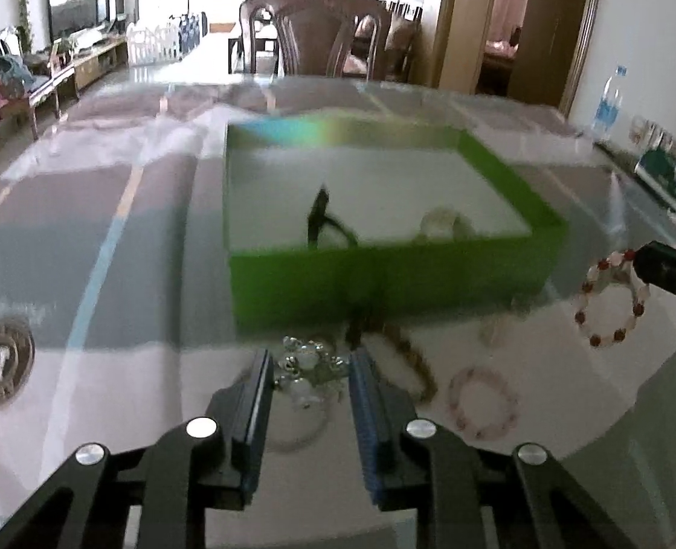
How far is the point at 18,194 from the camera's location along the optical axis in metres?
0.339

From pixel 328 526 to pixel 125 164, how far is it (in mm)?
451

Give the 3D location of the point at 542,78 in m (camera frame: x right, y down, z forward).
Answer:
(1.872, -1.713, 2.617)

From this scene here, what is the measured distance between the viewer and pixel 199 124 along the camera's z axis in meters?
0.501

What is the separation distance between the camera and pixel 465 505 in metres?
0.056

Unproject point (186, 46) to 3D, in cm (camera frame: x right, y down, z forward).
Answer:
(-195.9, -304.4, 396.6)

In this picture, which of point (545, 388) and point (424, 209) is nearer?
point (545, 388)

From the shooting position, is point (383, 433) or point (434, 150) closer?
point (383, 433)

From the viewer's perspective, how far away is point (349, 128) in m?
0.381

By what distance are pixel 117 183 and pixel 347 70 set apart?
8.370 ft

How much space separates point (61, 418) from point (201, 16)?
18.896ft

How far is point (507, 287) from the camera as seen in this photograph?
29.6 cm

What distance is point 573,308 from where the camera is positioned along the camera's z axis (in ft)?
1.028

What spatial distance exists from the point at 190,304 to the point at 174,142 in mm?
297

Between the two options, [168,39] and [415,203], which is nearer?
[415,203]

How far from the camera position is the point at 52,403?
0.183m

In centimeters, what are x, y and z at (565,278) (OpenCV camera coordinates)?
(24.4, 0.6, 34.5)

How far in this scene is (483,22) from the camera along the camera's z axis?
1851 millimetres

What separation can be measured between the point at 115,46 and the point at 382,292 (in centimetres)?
494.6

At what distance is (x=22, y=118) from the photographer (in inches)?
86.85

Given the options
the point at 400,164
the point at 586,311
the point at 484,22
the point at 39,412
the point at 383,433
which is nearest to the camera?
the point at 383,433

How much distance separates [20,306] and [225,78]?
0.650 m

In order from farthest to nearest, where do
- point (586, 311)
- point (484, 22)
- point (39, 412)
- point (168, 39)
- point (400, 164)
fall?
1. point (168, 39)
2. point (484, 22)
3. point (400, 164)
4. point (586, 311)
5. point (39, 412)
